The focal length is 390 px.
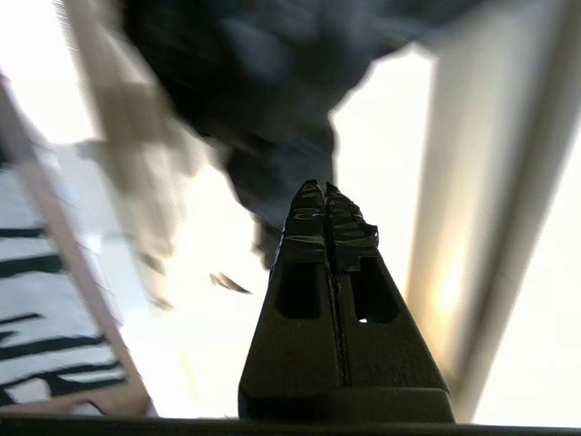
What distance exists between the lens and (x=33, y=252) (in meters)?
0.61

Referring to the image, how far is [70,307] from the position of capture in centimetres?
67.6

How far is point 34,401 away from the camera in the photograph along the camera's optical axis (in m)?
0.79

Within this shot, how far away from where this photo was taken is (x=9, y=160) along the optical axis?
0.53 m

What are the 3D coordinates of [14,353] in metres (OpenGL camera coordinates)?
(-0.516, -0.254, -0.709)

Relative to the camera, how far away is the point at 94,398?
0.81 metres

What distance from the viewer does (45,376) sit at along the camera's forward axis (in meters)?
0.75

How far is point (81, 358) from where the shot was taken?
0.74 m

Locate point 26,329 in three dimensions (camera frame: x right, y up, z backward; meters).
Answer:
(-0.477, -0.201, -0.685)

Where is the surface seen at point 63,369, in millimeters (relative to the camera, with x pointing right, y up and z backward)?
(-448, -298, -751)

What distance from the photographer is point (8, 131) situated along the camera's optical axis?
0.51 metres

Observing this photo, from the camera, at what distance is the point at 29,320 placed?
0.68 metres
